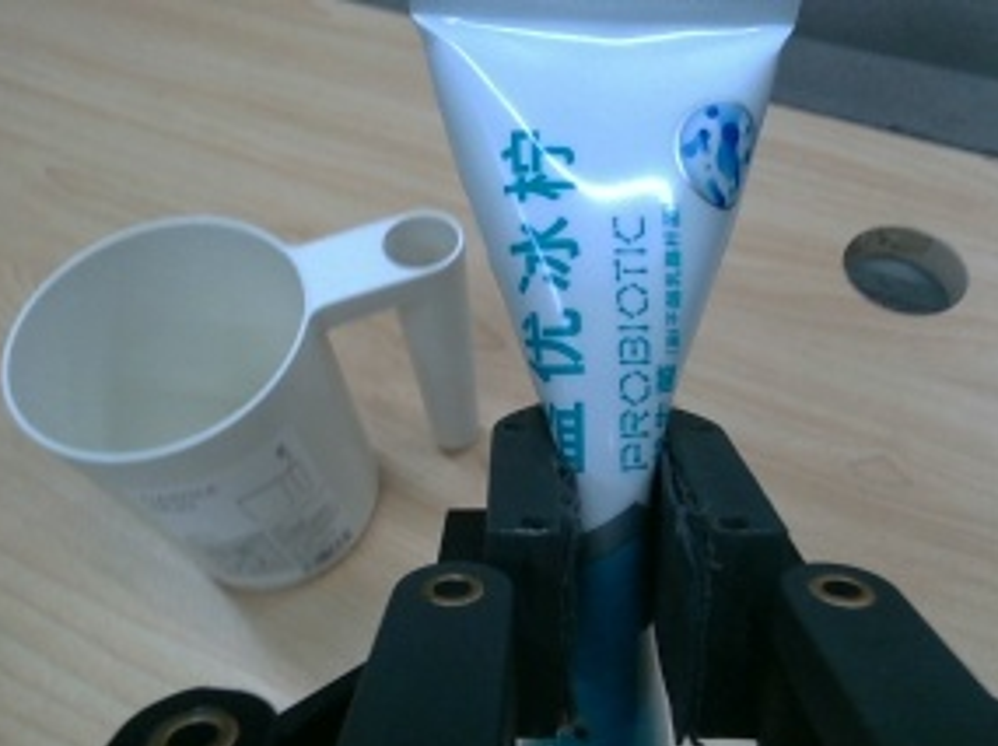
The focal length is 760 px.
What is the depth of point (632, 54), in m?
0.07
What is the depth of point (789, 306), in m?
0.31
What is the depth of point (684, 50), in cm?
7.6
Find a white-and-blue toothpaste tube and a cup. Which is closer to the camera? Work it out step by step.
White-and-blue toothpaste tube: pixel (600, 96), depth: about 7.6 cm
Cup: pixel (173, 380), depth: about 23.9 cm
Comparison: 7.6 < 23.9
Closer: white-and-blue toothpaste tube
